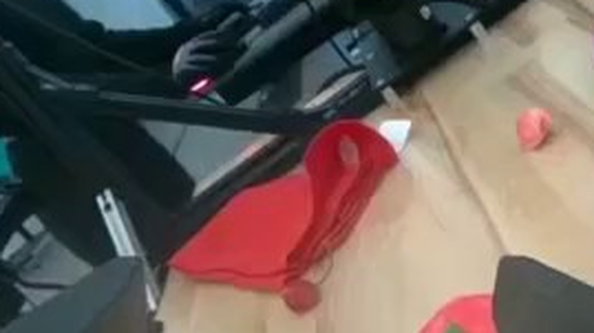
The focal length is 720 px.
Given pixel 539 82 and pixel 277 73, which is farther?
pixel 277 73

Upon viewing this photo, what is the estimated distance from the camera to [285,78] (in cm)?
115.1

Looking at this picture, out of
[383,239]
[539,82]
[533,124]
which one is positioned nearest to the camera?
[533,124]

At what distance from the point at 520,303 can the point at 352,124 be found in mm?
538

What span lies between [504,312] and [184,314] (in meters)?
0.587

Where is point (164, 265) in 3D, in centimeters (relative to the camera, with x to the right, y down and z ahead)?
(-15.0, 11.2, 80.1)

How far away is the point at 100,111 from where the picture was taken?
77.7cm

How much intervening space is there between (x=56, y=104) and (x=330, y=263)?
387mm

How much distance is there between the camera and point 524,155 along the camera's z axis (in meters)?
0.494

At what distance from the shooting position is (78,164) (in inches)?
30.98

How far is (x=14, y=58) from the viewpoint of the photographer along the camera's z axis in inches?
29.57

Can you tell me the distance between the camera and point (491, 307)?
330 mm

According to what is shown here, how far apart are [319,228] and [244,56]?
64.6 centimetres

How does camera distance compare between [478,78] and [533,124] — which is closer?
[533,124]

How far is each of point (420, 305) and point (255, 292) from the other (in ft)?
0.670

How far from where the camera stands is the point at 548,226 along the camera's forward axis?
0.415m

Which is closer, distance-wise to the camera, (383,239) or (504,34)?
(383,239)

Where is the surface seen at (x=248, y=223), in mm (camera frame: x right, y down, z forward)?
(-47, 55, 684)

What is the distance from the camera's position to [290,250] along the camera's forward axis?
0.579 metres

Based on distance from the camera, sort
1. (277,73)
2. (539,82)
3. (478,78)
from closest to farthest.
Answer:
1. (539,82)
2. (478,78)
3. (277,73)

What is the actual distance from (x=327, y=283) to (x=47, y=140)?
1.325 ft

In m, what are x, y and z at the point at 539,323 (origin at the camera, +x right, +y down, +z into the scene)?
(0.031, 0.020, 0.094)

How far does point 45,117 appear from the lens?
0.766 m
